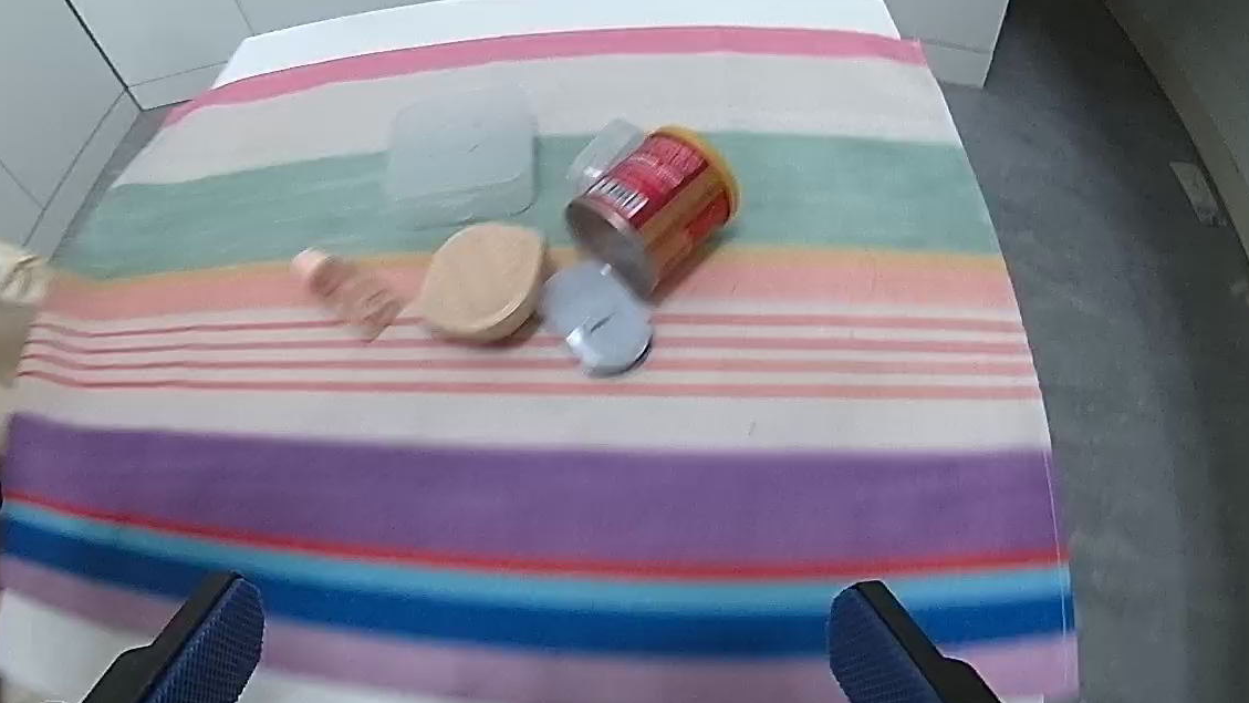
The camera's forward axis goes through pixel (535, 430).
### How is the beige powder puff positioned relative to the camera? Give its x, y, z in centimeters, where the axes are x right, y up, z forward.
(-2.6, 5.0, 31.6)

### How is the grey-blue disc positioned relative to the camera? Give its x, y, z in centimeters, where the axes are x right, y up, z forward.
(2.5, 2.8, 30.4)

